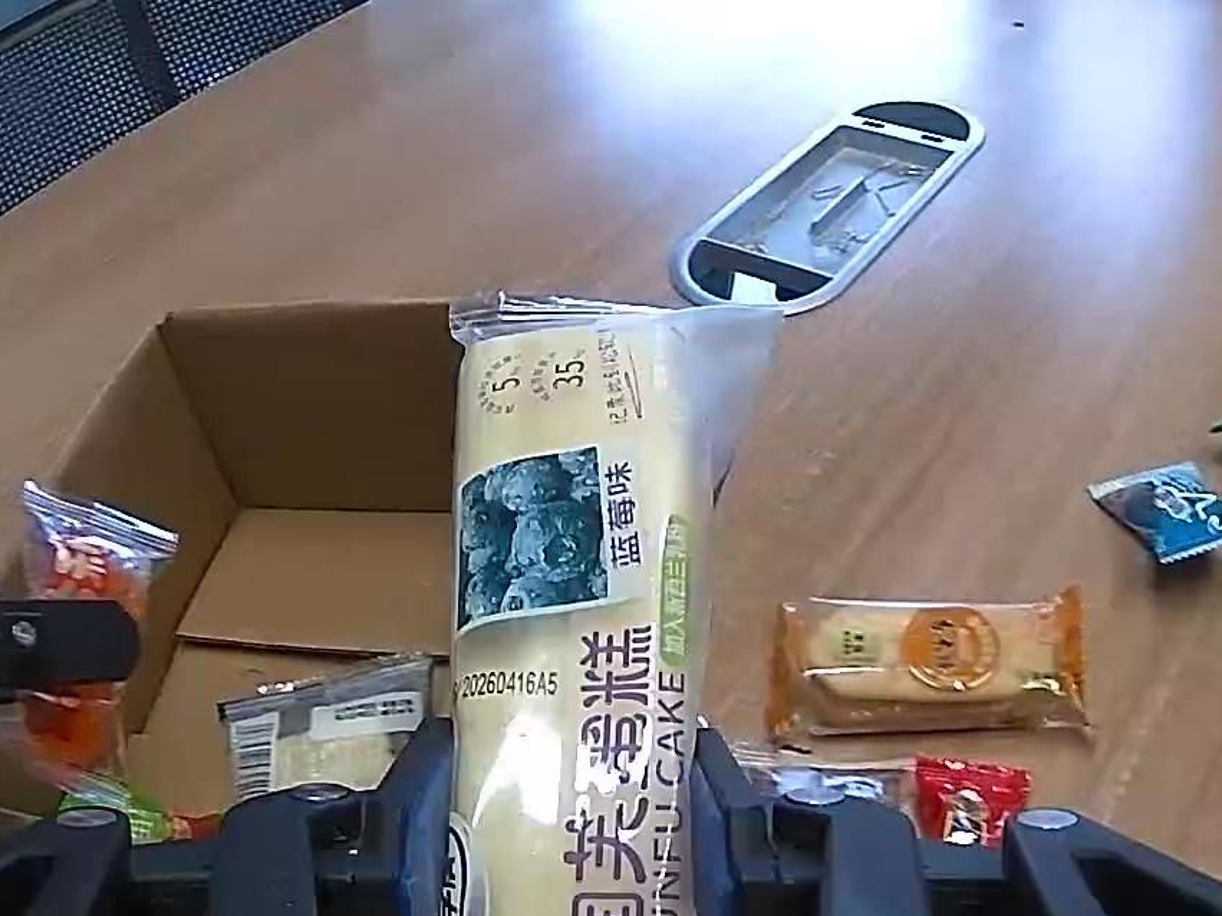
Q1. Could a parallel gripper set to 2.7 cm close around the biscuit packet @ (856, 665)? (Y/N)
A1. N

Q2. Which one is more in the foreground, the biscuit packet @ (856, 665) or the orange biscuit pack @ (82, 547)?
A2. The orange biscuit pack is closer to the camera.

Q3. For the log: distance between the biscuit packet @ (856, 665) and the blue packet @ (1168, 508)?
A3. 13.0 cm or so.

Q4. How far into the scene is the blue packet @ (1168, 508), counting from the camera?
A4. Roughly 33.1 cm.

